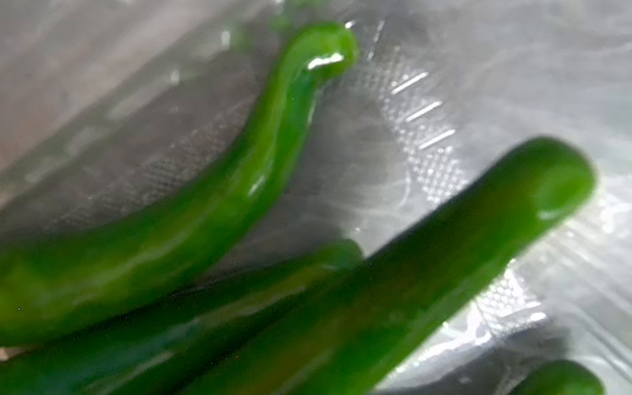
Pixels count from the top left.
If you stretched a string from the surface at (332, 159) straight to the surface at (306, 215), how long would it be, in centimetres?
1.3 centimetres
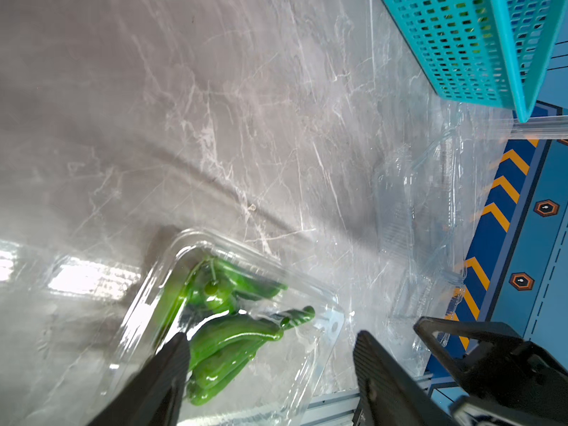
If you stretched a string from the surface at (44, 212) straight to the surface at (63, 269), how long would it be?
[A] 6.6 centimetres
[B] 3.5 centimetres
B
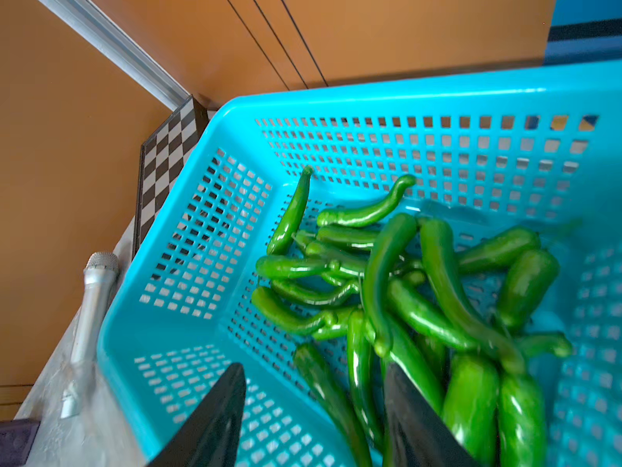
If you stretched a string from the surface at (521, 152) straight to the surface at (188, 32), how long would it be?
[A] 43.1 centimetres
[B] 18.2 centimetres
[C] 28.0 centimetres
A
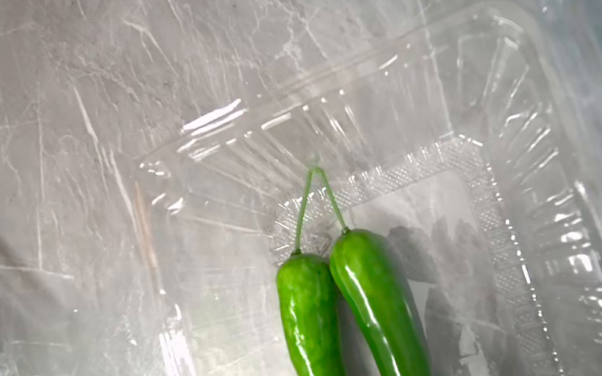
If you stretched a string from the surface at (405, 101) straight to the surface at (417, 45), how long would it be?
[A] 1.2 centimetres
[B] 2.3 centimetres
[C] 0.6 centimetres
B
